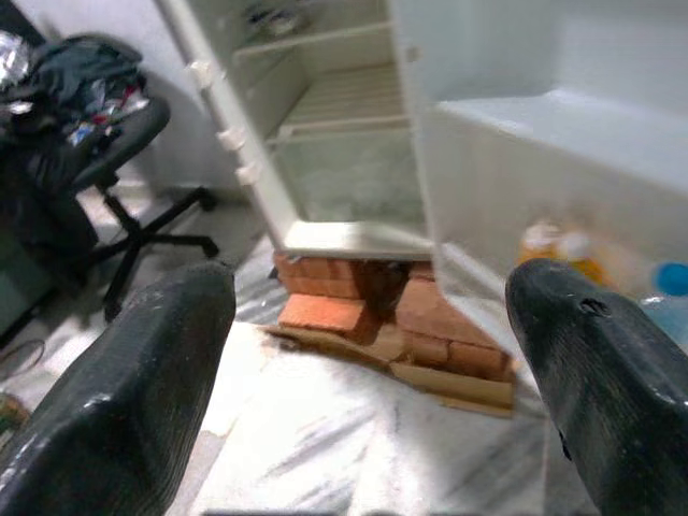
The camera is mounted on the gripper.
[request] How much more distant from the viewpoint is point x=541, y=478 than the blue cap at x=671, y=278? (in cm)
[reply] 41.2 centimetres
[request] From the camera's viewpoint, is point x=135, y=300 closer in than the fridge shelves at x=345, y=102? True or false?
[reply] true
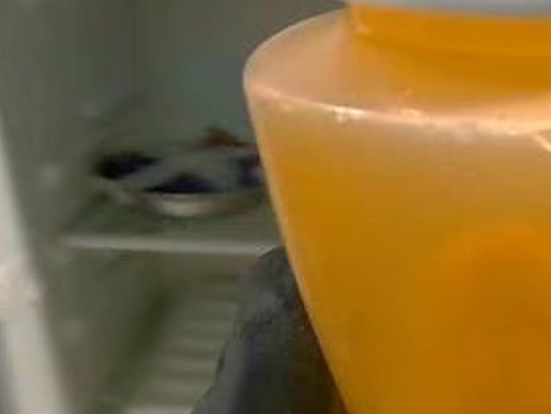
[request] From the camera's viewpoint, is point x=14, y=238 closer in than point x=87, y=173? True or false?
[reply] true
